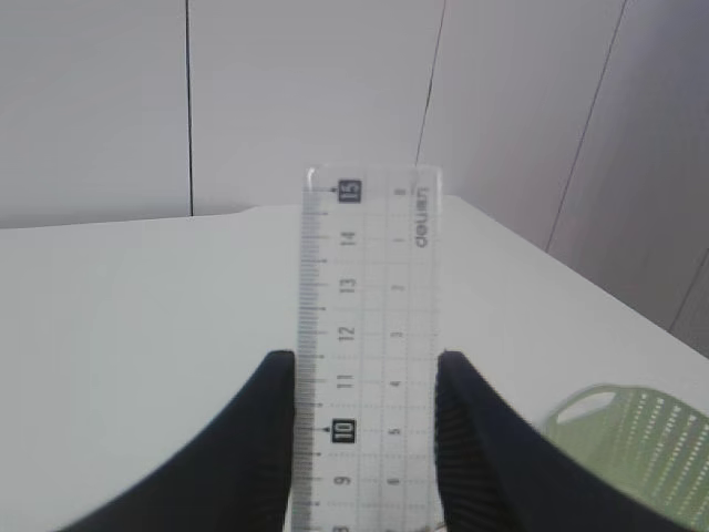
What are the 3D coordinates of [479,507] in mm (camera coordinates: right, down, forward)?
(19, 39, 83)

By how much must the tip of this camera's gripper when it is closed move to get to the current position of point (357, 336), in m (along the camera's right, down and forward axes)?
(-0.002, -0.013, -0.005)

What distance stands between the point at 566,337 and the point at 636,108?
2.364 ft

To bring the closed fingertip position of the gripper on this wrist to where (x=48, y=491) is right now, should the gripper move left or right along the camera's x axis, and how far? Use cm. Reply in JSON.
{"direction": "left", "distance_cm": 22.2}

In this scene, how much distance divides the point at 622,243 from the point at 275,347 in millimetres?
1086

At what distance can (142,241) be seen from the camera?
74.0 cm

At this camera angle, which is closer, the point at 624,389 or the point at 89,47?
the point at 624,389

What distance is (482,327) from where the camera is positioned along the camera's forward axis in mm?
654

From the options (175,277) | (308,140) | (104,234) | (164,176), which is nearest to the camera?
(175,277)

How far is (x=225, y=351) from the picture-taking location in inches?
21.80

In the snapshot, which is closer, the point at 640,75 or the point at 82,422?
the point at 82,422

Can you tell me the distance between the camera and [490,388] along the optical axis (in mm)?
100

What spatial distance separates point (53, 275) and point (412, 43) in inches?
24.19

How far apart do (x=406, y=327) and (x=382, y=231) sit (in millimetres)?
21

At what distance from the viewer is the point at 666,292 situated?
155.4 cm

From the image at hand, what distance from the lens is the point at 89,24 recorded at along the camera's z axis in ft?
2.238

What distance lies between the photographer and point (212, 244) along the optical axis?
0.755 m

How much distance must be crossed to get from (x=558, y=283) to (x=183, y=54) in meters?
0.610

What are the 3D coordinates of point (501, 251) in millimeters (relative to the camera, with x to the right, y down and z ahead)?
(229, 6, 855)

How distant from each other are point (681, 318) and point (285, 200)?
132.3cm

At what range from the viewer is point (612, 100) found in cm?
111.4

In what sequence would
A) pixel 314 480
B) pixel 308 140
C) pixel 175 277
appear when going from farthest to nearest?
pixel 308 140
pixel 175 277
pixel 314 480

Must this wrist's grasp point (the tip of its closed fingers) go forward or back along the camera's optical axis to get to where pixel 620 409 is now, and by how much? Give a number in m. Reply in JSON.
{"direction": "forward", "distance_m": 0.325}

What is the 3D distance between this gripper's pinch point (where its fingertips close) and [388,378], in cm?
0.8

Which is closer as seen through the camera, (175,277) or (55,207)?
(175,277)

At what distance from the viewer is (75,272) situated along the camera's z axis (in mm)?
650

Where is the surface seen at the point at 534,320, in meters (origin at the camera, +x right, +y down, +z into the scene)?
(0.223, 0.092, 0.681)
